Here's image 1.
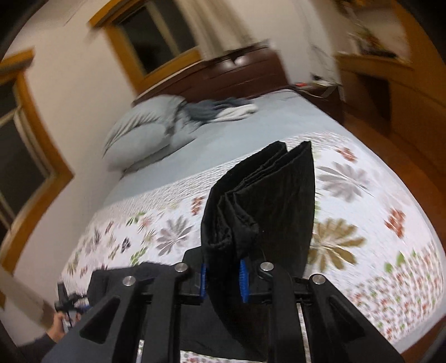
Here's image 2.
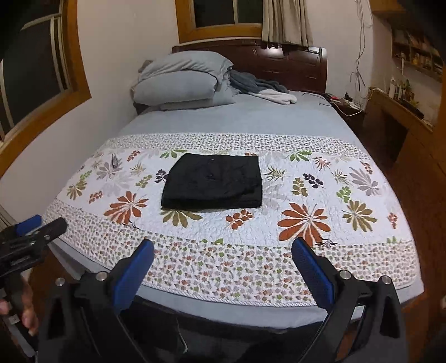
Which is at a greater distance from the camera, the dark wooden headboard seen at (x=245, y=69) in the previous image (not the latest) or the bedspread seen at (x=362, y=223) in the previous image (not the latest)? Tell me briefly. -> The dark wooden headboard is deeper.
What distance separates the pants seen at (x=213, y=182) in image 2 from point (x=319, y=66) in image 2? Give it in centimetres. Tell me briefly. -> It comes to 193.7 cm.
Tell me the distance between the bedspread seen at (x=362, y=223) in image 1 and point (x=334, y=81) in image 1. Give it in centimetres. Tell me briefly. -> Estimated: 196.8 cm.
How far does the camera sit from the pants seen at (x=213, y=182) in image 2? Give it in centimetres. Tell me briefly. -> I'd say 58.9 cm.
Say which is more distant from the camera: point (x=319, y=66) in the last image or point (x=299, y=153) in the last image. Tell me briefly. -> Point (x=319, y=66) in the last image is the more distant one.
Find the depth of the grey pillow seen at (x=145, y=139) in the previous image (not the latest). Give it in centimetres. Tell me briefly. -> Approximately 110.8 cm.
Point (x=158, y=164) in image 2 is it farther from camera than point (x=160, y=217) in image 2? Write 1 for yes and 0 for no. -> 1
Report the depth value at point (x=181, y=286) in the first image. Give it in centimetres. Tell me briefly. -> About 6.7 cm.
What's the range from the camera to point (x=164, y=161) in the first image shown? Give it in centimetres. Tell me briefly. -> Approximately 125.0 cm.
